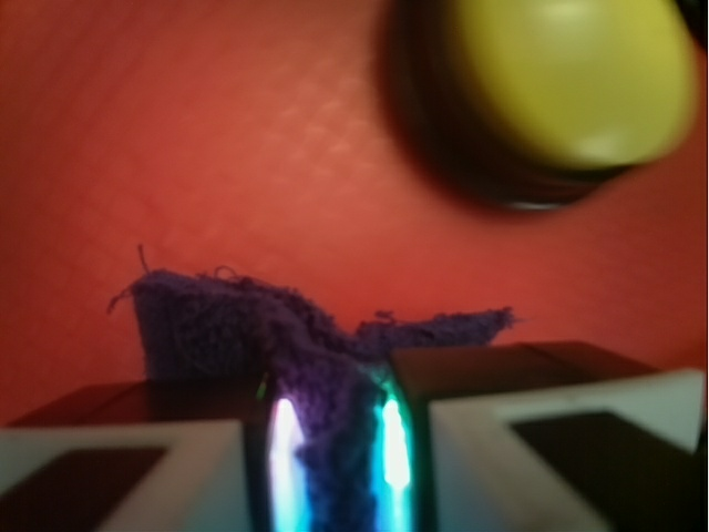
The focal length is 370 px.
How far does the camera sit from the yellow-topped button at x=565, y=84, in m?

Around 0.083 m

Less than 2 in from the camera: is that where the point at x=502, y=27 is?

No

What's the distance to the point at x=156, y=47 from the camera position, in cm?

Around 10.3 cm

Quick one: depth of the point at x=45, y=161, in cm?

Around 10.2 cm

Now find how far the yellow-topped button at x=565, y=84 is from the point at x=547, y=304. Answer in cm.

Around 7.3 cm

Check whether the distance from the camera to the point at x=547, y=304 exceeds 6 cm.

Yes

